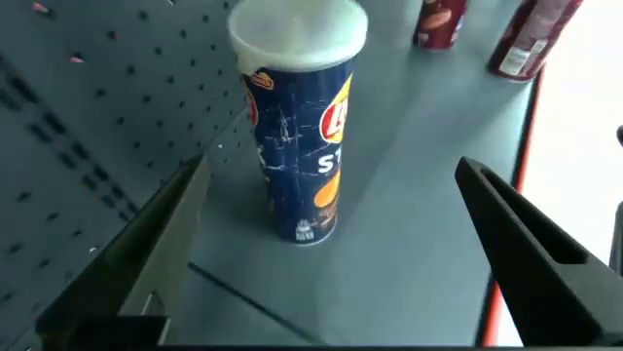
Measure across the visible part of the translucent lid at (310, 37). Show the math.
True span ≈ 6.9 cm
Opposite edges: (231, 37), (365, 37)
Span in the image = 365 − 231 = 134 px
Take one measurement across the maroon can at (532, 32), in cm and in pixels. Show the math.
True span ≈ 6.0 cm
Opposite edges: (511, 19), (552, 45)
Span in the image = √((552 − 511)² + (45 − 19)²) = 49 px
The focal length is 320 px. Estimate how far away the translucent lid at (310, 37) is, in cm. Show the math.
Distance from the camera = focal length × true span / span in the image = 320 × 6.9 / 134 = 16.5 cm
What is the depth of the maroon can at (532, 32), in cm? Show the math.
Distance from the camera = focal length × true span / span in the image = 320 × 6.0 / 49 = 39.2 cm
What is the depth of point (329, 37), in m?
0.160
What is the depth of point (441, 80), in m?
0.469
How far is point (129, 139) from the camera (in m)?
0.245
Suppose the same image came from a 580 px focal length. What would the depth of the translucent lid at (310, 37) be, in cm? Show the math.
Distance from the camera = focal length × true span / span in the image = 580 × 6.9 / 134 = 29.9 cm
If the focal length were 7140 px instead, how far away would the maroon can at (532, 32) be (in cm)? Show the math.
Distance from the camera = focal length × true span / span in the image = 7140 × 6.0 / 49 = 874.3 cm
